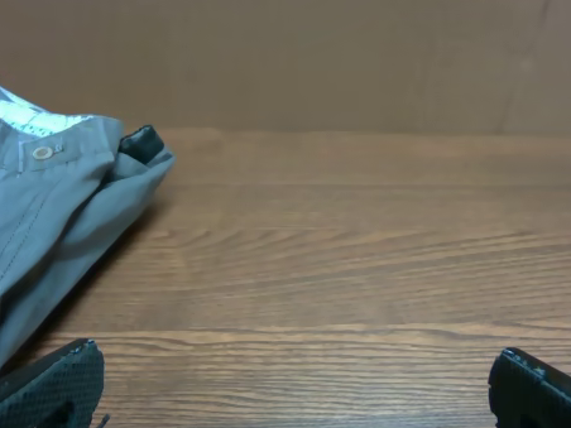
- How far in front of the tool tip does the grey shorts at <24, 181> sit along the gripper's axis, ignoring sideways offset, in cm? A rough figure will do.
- Along where the gripper points, the separation between its tips and the grey shorts at <24, 181> is 19 centimeters.
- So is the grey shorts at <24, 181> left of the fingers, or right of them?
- To reach the grey shorts at <24, 181>, the hand has to go left.
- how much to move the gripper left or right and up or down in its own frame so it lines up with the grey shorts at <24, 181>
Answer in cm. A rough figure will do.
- The in-plane displacement from the gripper axis to the grey shorts at <24, 181> amounts to 19 centimeters left and 3 centimeters down.
